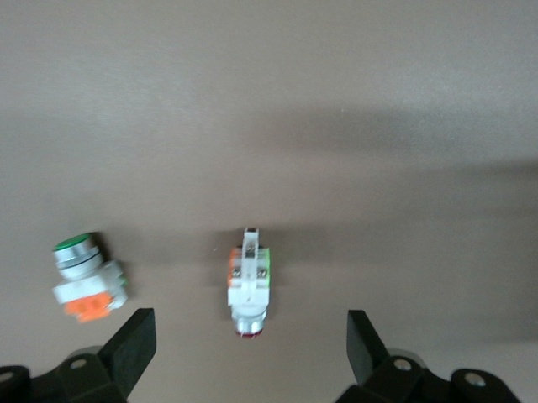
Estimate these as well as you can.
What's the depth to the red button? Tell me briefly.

Its depth is about 23.8 centimeters.

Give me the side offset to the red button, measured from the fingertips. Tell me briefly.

About 0.6 centimeters to the left.

